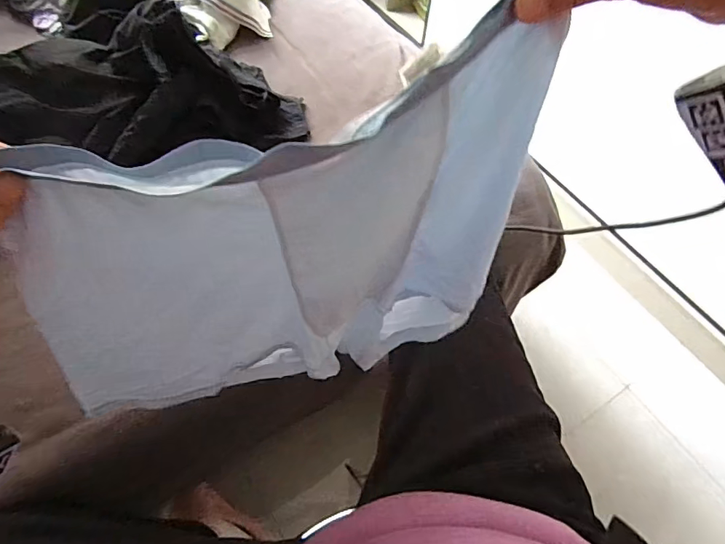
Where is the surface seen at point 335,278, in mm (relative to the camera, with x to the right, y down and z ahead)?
(-21, 4, 359)

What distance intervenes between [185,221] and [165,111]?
456mm

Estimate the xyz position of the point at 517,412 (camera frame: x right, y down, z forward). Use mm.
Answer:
(151, 137, 477)

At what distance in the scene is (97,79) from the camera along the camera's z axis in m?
0.694

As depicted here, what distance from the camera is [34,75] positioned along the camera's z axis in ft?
2.173

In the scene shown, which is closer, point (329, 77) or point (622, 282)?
point (329, 77)

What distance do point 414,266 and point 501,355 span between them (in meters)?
0.184

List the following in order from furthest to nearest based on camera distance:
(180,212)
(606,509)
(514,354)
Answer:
(606,509), (514,354), (180,212)

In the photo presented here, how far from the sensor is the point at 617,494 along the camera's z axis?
1021mm

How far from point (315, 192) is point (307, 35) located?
71.4cm

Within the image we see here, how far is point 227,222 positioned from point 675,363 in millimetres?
1233

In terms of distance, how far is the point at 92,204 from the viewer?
265 mm

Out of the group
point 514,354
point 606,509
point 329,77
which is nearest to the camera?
point 514,354

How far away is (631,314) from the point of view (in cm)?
122.4

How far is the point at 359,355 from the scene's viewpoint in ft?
1.437

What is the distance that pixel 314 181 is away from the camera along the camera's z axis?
0.970ft

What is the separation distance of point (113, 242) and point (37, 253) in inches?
1.53

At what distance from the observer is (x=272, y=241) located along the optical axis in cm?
32.3

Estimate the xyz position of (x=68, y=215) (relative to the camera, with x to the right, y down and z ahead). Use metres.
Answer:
(-0.164, -0.032, 0.261)

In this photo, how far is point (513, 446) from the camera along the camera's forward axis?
464 millimetres

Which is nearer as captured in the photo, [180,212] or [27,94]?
[180,212]

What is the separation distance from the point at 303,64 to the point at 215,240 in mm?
605

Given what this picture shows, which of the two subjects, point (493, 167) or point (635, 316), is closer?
point (493, 167)
